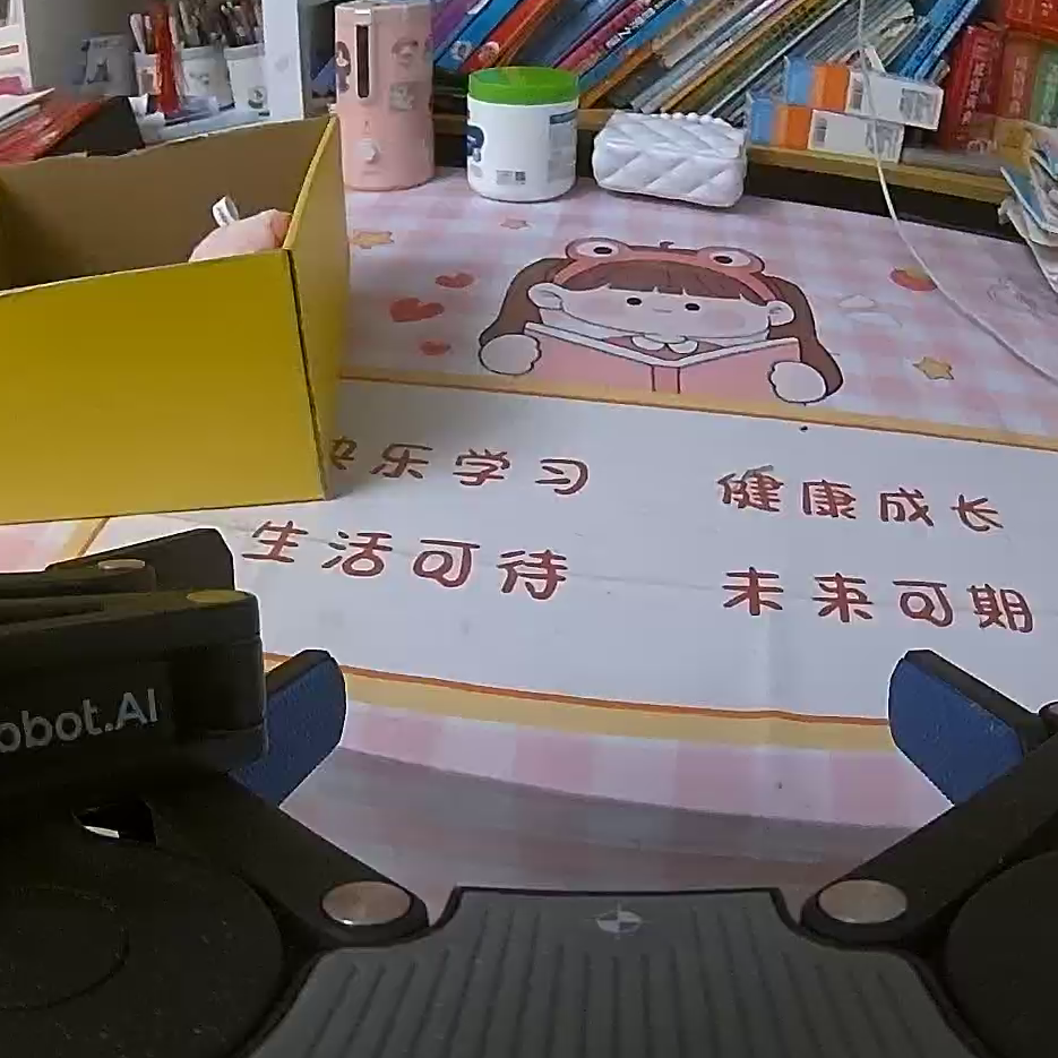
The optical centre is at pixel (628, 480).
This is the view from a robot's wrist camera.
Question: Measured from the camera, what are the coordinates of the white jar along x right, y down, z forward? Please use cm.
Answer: (-7.1, -25.3, 63.5)

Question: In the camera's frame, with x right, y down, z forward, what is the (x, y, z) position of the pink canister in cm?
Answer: (-18.5, -30.1, 63.4)

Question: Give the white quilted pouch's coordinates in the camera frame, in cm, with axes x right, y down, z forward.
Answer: (4.7, -24.0, 65.5)

